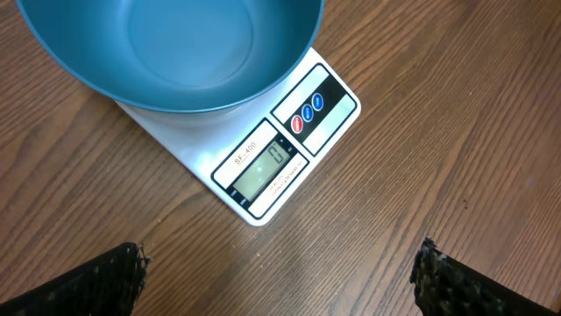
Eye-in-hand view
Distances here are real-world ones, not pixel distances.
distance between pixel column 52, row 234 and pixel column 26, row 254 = 2 centimetres
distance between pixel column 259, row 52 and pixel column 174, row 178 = 12 centimetres
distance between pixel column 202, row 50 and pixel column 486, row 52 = 32 centimetres
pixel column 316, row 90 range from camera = 26 centimetres
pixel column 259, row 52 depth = 22 centimetres
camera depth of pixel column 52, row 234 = 22 centimetres
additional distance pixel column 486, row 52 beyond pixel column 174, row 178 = 9 centimetres
